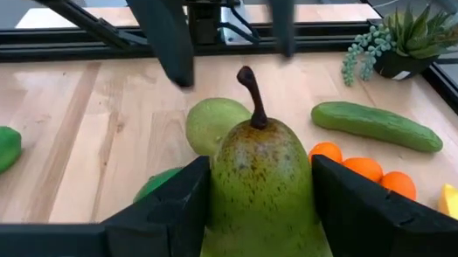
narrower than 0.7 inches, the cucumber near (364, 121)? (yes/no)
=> no
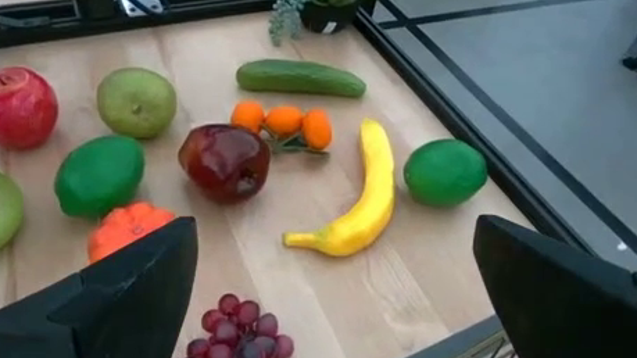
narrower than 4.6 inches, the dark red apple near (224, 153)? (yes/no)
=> yes
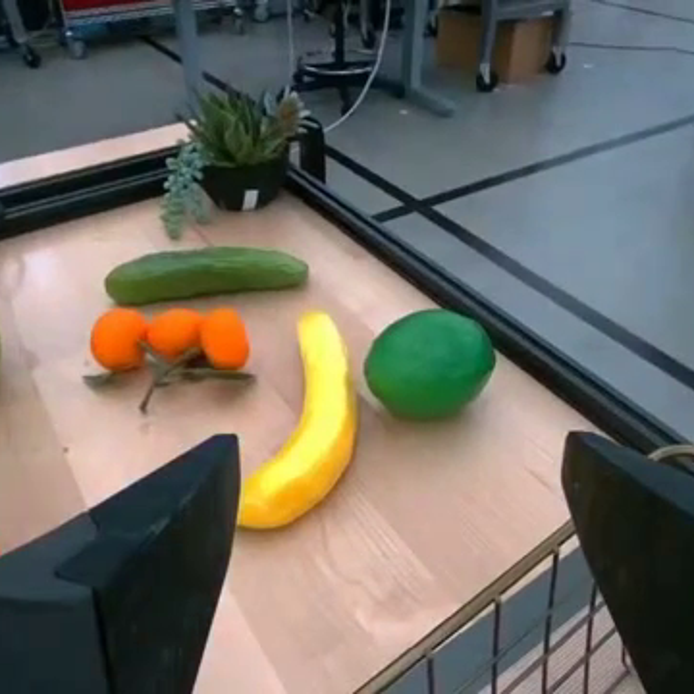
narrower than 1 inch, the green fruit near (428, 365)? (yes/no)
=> no
